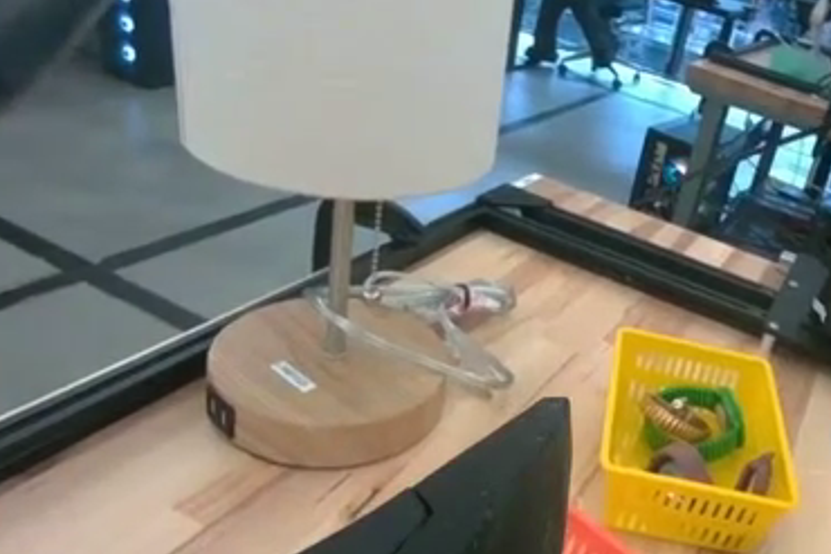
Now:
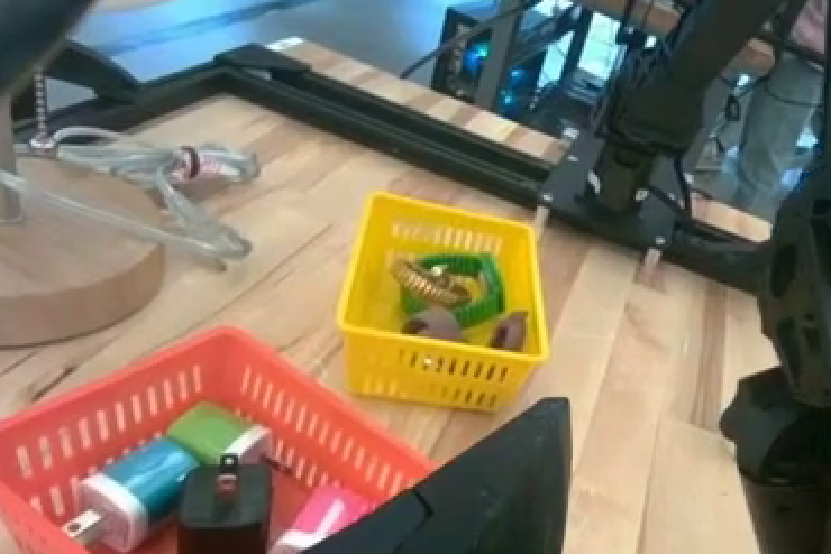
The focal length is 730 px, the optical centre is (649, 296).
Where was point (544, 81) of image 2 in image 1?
[735, 191]
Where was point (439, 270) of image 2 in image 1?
[679, 402]
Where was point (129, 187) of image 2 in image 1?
[418, 322]
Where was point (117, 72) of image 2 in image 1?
[408, 219]
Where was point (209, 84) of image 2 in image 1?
[471, 222]
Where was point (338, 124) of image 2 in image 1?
[577, 255]
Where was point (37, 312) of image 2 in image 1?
[355, 440]
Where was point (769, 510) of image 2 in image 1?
moved
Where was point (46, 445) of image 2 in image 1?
out of view
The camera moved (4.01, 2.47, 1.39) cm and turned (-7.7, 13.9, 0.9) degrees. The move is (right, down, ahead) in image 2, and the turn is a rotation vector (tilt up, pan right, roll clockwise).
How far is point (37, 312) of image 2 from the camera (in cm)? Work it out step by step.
In image 1: (355, 440)
Lens distortion: too large to triangulate
Depth by eye ≈ 35.4 cm
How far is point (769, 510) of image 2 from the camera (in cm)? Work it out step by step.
In image 1: it moved, so can't triangulate
Depth by eye ≈ 23.0 cm
